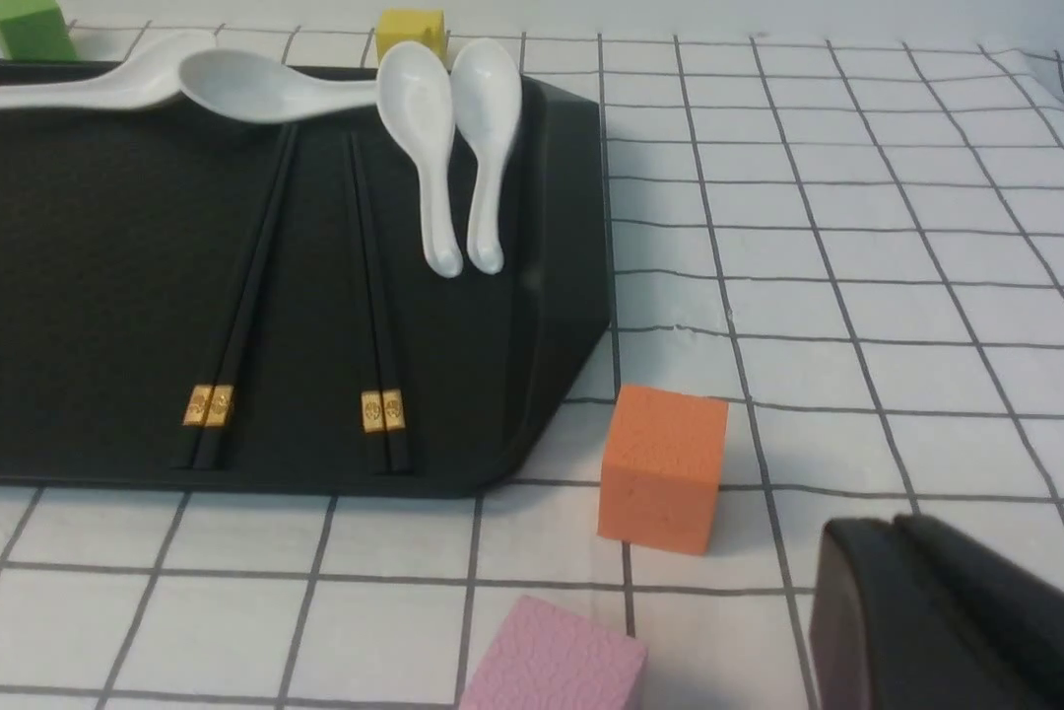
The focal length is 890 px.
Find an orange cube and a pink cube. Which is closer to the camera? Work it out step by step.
Orange cube: pixel (663, 466), depth ~ 24.6 cm
Pink cube: pixel (554, 660), depth ~ 20.8 cm
Compare the depths: 20.8 < 24.6
Answer: pink cube
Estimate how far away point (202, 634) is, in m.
0.247
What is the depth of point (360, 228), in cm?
37.9
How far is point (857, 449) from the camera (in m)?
0.294
